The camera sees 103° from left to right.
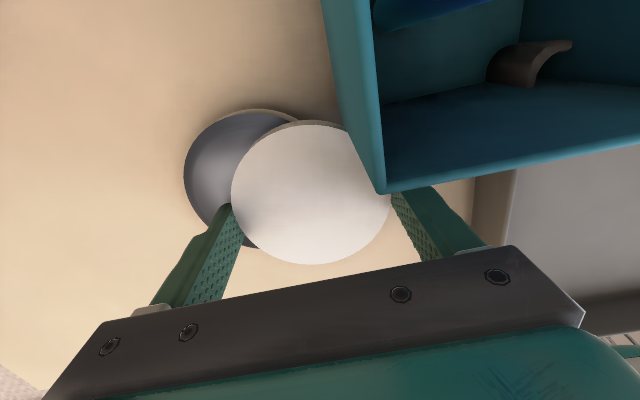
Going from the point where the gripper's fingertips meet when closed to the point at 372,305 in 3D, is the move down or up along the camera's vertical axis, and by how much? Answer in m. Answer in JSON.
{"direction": "down", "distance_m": 0.023}

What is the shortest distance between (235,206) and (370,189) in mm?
75

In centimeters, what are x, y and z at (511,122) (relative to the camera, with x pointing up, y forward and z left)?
(2.4, 8.1, -6.0)

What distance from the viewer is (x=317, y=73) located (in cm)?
14.0

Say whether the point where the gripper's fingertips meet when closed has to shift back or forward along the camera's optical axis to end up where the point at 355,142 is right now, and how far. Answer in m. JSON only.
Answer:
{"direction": "back", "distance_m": 0.063}

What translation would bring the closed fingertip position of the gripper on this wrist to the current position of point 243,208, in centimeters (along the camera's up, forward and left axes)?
(-0.5, -1.0, 3.8)

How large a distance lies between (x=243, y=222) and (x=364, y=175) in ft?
0.239

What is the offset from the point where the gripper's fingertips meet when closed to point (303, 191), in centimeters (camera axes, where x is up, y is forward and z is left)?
(0.4, -1.4, 0.4)

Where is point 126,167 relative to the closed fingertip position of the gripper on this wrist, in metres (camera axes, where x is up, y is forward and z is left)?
(0.020, 0.011, 0.119)

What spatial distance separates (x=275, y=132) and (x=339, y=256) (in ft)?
0.279

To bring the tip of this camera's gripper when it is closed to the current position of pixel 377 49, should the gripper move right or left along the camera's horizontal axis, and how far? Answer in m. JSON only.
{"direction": "right", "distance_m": 0.033}

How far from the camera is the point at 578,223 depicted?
18.5 centimetres

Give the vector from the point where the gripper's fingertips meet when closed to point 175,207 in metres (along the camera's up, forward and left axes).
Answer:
(-0.006, 0.026, 0.096)

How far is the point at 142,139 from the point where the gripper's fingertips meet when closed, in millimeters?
109

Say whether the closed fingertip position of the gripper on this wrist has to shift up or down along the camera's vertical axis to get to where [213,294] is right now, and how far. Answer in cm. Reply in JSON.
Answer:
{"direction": "down", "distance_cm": 4.0}

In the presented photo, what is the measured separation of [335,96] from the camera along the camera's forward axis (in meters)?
0.146

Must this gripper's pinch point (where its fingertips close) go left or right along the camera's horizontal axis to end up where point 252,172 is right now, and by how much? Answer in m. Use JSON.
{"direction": "left", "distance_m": 0.030}

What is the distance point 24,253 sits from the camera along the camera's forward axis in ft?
0.637

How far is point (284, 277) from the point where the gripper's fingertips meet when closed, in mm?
93

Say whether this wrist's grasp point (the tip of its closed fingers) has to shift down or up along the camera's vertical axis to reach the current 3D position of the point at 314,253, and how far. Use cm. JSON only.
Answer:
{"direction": "down", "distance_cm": 3.4}
